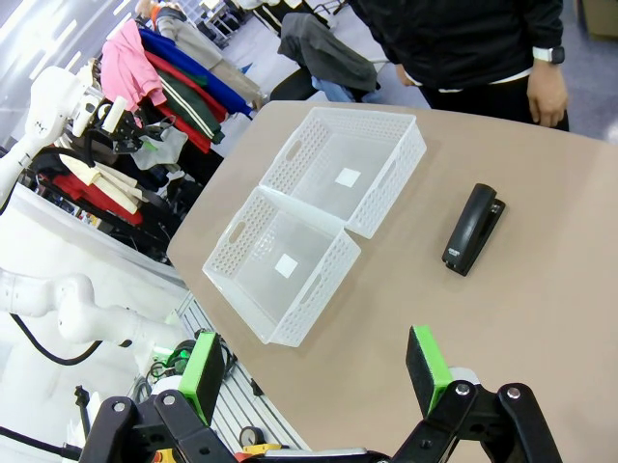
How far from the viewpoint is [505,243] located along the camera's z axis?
1.359 feet

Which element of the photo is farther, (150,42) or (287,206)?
(150,42)

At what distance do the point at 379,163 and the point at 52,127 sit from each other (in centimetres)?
69.9

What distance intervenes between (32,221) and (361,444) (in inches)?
72.99

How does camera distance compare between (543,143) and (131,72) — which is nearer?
(543,143)

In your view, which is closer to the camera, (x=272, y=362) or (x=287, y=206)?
(x=272, y=362)

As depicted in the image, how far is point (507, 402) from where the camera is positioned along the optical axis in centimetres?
8.5

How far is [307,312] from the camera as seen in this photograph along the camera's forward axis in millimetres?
535

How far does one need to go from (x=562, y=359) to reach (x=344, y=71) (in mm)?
2069

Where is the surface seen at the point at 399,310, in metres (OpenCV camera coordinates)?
(0.126, 0.101, 0.475)

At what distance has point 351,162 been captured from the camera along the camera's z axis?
0.682 m

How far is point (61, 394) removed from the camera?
1621 mm

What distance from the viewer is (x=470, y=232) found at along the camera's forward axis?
41.4 cm

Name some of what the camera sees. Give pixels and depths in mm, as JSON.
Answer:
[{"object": "stapler", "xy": [472, 230], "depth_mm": 414}]

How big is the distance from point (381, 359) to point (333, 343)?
0.089 m

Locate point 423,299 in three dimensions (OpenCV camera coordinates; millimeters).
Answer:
(156, 84, 458)

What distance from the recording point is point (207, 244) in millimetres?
907

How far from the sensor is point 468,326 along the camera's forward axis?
1.311ft
